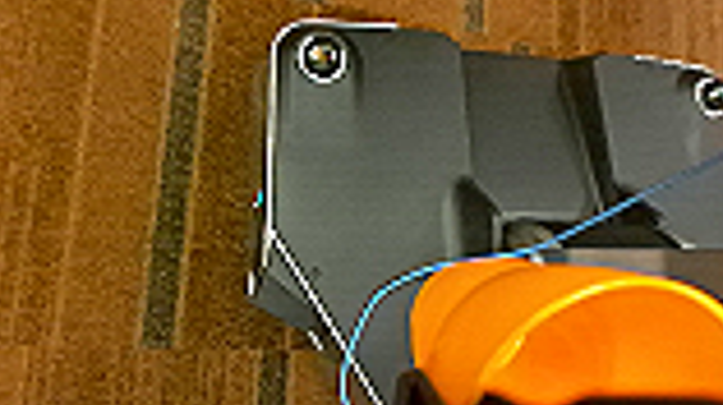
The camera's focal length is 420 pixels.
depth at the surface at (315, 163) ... 44 cm.
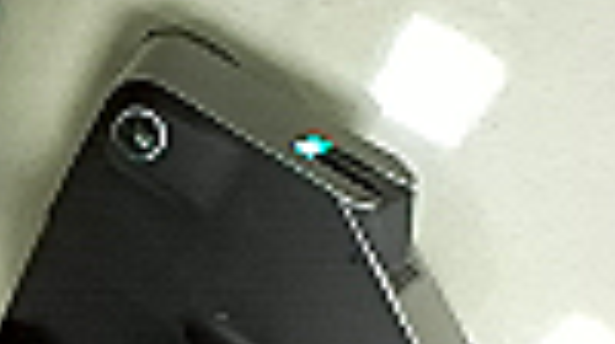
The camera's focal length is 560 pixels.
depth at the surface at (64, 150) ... 82 cm.
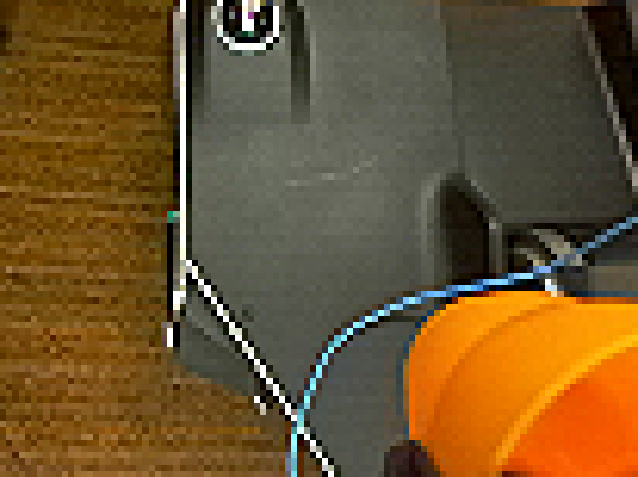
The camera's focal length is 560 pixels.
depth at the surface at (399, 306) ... 42 cm.
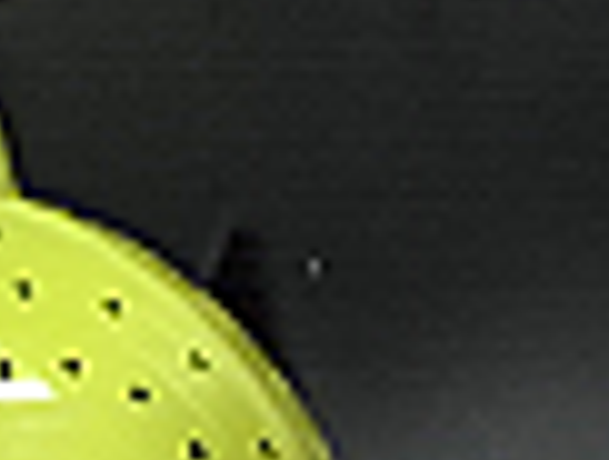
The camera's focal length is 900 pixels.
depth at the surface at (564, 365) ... 40 cm.
